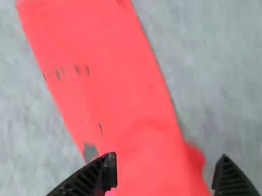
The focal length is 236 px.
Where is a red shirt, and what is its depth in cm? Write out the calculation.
Location: (105, 91)
Edge pixels: (72, 138), (168, 93)
Size in the image = sqrt((168 - 72)**2 + (138 - 93)**2) = 106 px
Physical size ~ 13.0 cm
Depth = focal length * physical size / size in the image = 236 * 13.0 / 106 = 28.9 cm
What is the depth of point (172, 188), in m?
0.28
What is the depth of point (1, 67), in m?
0.29
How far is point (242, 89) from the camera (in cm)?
29.8
